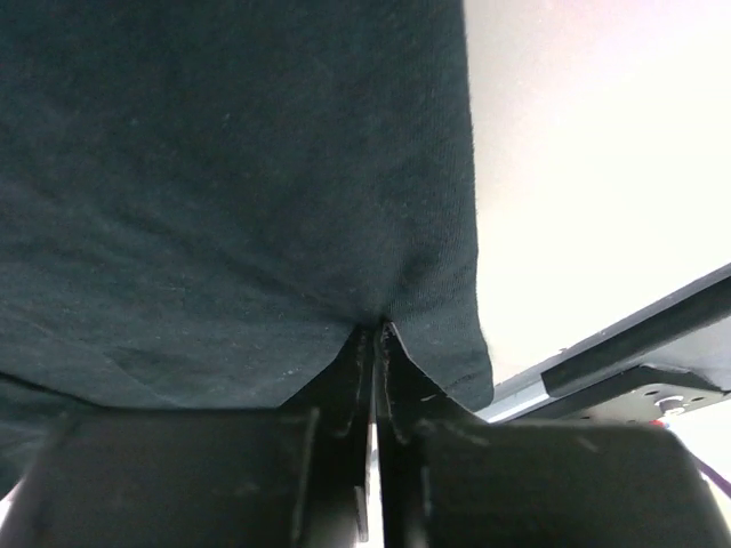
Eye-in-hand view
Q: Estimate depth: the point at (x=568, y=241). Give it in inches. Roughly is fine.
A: 5 inches.
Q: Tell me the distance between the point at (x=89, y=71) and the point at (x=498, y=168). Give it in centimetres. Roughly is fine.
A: 8 centimetres.
